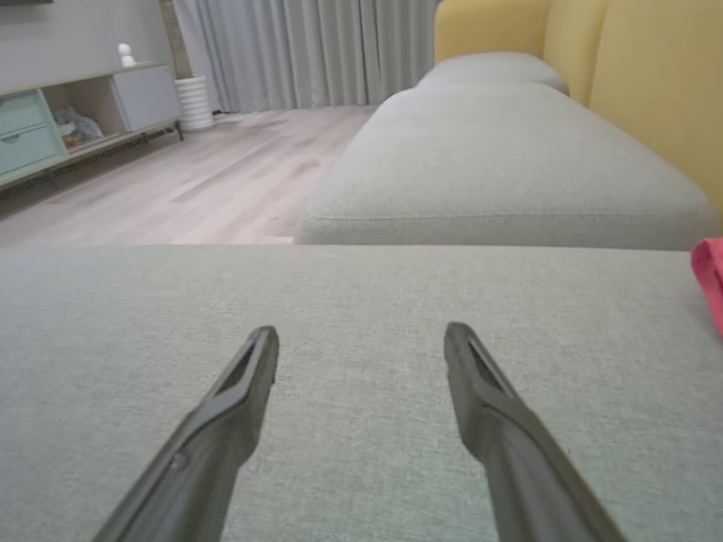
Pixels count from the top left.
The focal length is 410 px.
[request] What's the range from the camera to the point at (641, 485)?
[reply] 15.2 centimeters.
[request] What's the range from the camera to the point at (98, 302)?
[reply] 31.9 centimeters.
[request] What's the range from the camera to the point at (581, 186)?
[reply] 52.5 centimeters.
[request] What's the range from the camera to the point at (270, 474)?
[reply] 16.9 centimeters.
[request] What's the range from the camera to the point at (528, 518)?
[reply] 5.8 centimeters.
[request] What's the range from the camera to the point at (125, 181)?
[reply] 211.3 centimeters.
